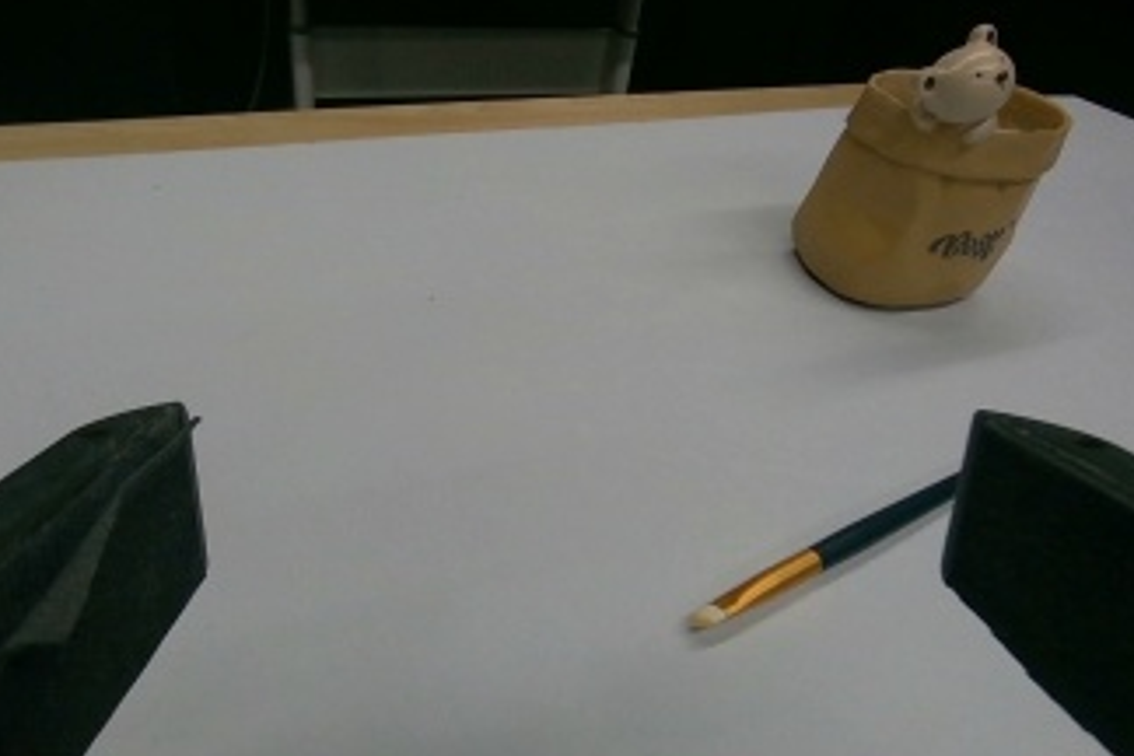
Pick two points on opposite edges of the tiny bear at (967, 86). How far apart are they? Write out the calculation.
True size ≈ 2.8 cm
Edges: (944, 57), (994, 120)
Apparent size = √((994 − 944)² + (120 − 57)²) = 80 px
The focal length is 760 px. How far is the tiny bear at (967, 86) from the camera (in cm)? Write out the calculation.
Depth = focal length × true size / apparent size = 760 × 2.8 / 80 = 26.6 cm
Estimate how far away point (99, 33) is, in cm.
140.7
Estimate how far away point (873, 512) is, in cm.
23.1
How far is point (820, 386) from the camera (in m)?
0.276
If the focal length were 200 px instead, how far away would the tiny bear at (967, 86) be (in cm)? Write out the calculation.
Depth = focal length × true size / apparent size = 200 × 2.8 / 80 = 7.0 cm
